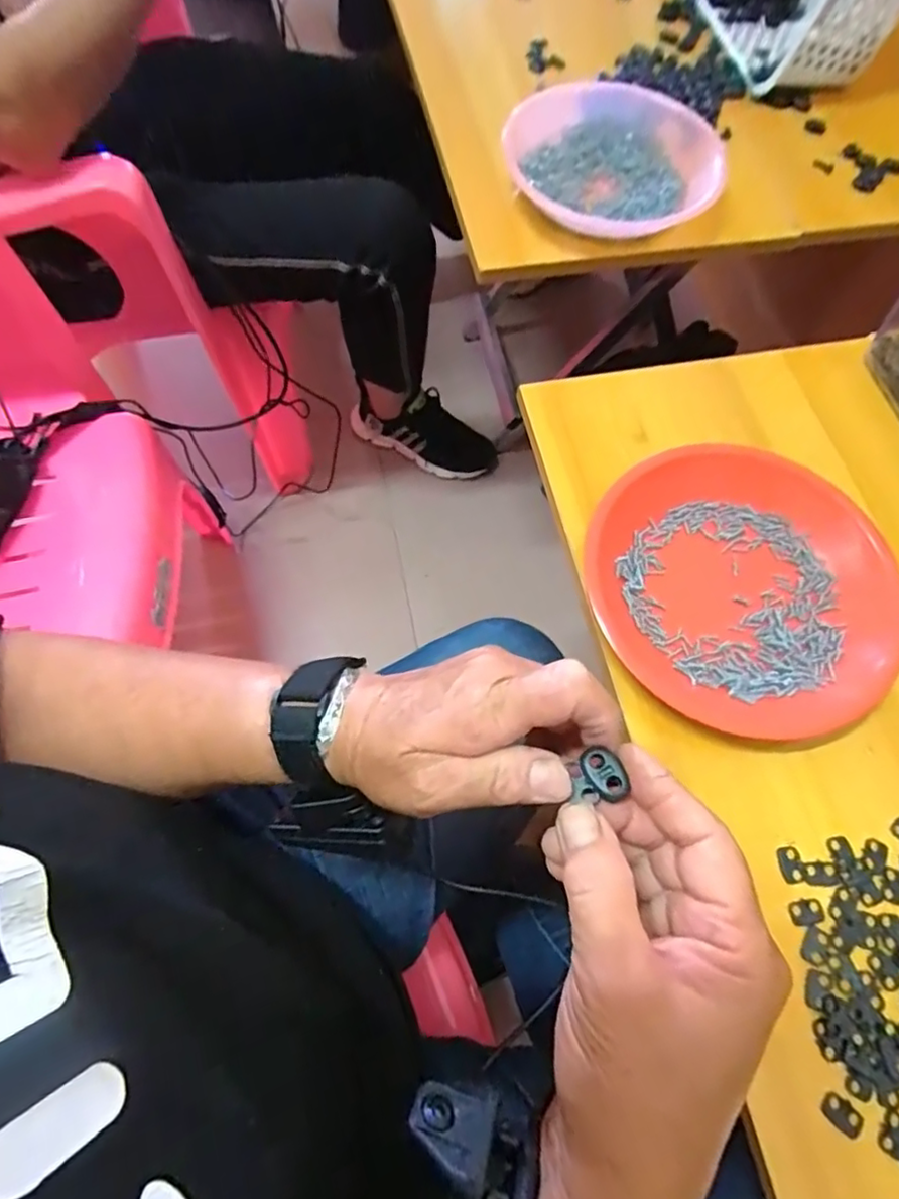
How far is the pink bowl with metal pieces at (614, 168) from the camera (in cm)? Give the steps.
Endpoints: (504, 159), (725, 159)
Actual size ≈ 20.1 cm
Size in the image = 725 - 504 = 221 px
Focal length ≈ 600 px
Distance = focal length · actual size / size in the image = 600 · 20.1 / 221 = 54.6 cm
